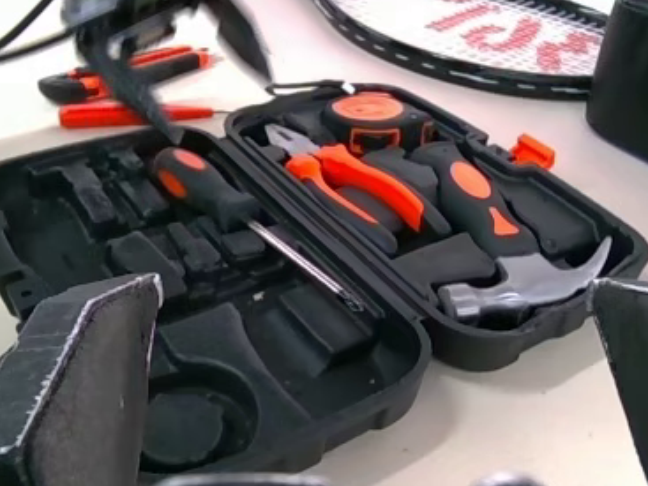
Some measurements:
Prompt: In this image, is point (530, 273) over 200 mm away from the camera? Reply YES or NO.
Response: YES

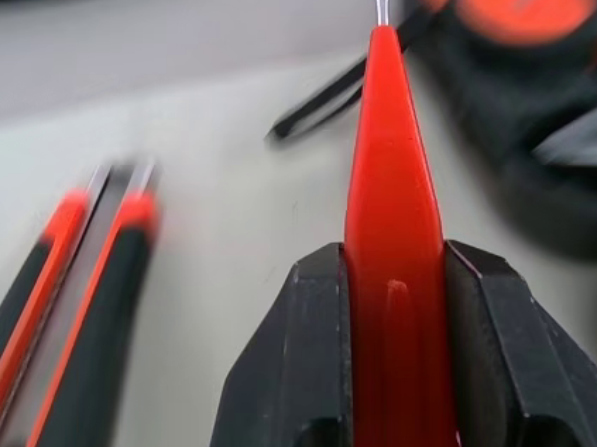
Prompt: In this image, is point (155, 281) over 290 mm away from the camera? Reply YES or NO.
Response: NO

